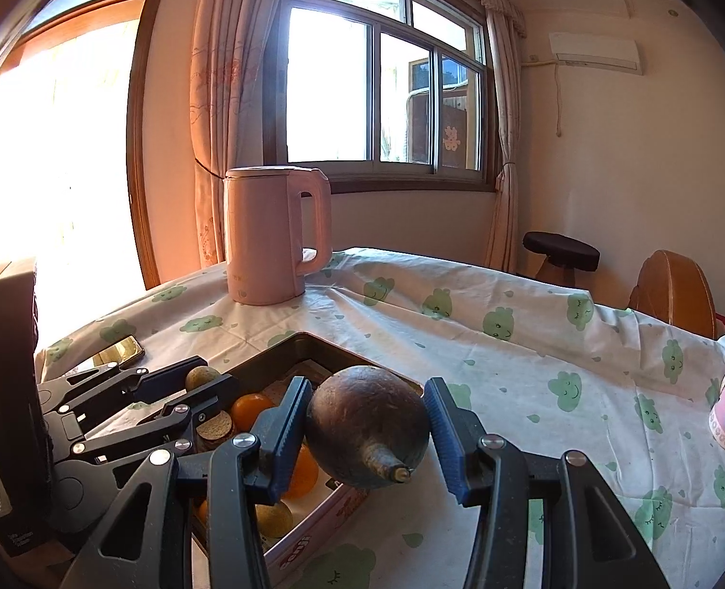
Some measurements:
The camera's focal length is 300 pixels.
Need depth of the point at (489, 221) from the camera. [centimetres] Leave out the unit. 212.1
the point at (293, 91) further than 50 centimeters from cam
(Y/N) Y.
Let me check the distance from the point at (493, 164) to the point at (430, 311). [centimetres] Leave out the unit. 209.9
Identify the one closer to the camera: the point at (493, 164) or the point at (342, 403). point at (342, 403)
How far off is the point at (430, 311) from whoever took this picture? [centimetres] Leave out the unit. 39.8
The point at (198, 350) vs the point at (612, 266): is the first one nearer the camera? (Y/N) Y.
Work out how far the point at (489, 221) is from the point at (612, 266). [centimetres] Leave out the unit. 109.9
